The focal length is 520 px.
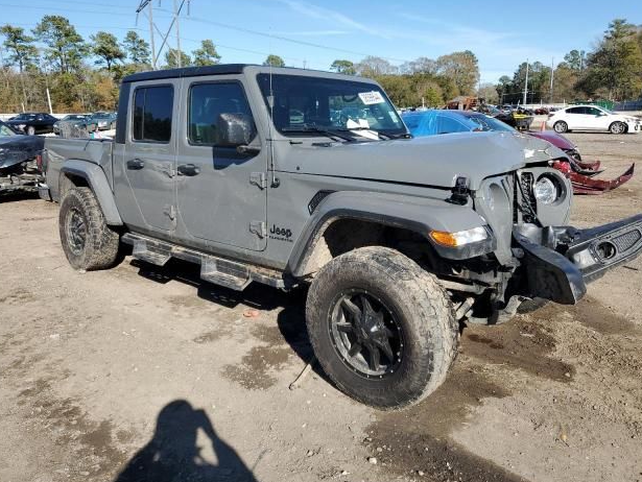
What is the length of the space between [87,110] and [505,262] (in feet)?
215

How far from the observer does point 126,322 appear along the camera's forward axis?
4.56 metres

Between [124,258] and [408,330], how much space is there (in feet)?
15.4

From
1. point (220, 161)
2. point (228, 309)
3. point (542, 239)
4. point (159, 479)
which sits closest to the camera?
point (159, 479)

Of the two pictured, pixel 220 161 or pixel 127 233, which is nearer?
pixel 220 161

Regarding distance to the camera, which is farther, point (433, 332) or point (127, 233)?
point (127, 233)

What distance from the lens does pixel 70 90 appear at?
59.8 metres

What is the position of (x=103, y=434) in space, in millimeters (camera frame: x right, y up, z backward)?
(-1246, -1111, -3011)

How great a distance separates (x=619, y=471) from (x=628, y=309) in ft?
7.82

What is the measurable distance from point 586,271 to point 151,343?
316 centimetres

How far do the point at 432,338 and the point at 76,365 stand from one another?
2.60 meters

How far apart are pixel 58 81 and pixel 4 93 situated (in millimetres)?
5728

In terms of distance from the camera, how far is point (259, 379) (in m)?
3.62

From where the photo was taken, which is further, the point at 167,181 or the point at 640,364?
the point at 167,181

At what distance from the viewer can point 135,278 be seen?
18.9ft

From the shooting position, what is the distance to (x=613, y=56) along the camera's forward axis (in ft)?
258

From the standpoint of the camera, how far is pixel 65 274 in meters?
5.79

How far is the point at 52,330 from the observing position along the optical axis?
173 inches

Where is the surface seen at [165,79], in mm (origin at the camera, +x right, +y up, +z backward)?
(-1329, 1378, -4471)

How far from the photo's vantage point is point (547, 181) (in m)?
3.62

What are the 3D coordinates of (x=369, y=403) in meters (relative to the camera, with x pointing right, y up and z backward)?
(0.29, -0.98, -3.18)

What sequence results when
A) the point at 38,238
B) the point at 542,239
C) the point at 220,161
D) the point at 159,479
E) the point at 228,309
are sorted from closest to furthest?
the point at 159,479
the point at 542,239
the point at 220,161
the point at 228,309
the point at 38,238

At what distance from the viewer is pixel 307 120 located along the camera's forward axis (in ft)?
12.6
